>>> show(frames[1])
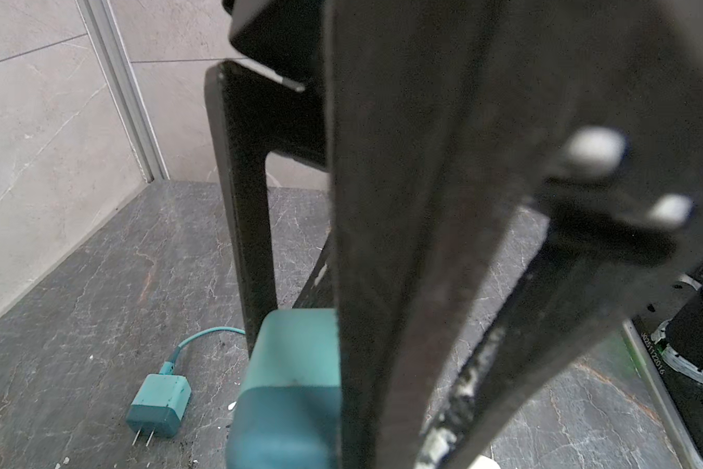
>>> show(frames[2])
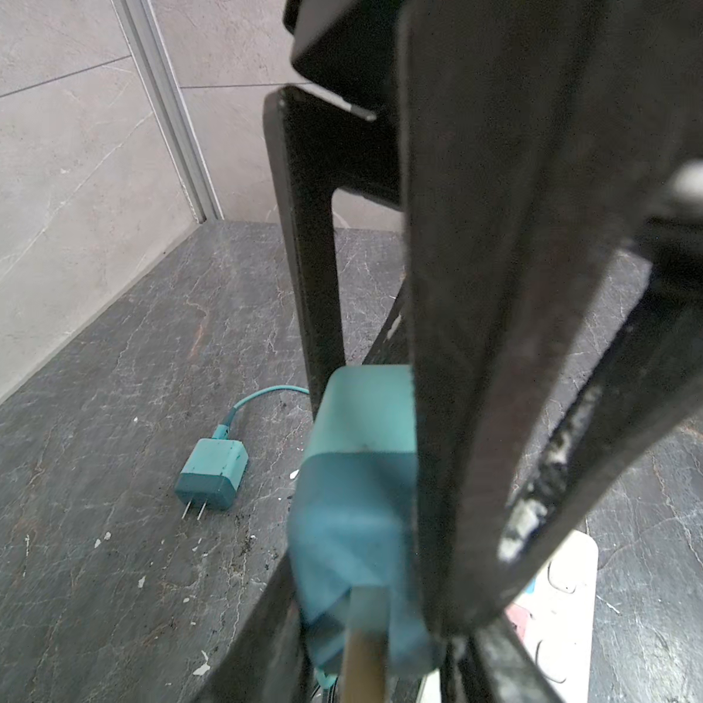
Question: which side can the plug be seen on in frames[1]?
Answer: Left.

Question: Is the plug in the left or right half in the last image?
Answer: Left.

